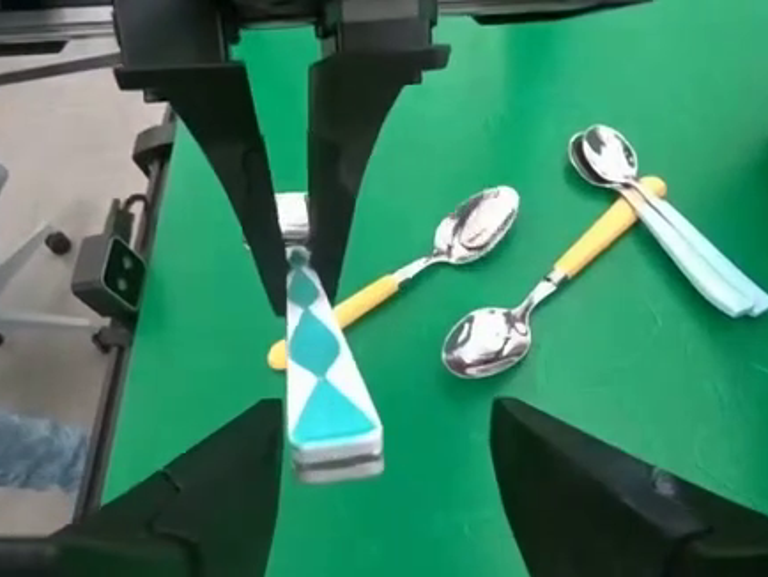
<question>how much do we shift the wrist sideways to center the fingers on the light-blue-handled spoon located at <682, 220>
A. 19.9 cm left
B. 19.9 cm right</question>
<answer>B.</answer>
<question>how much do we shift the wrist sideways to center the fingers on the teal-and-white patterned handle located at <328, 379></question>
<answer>1.1 cm left</answer>
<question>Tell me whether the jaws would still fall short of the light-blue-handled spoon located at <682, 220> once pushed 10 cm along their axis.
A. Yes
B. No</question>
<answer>A.</answer>
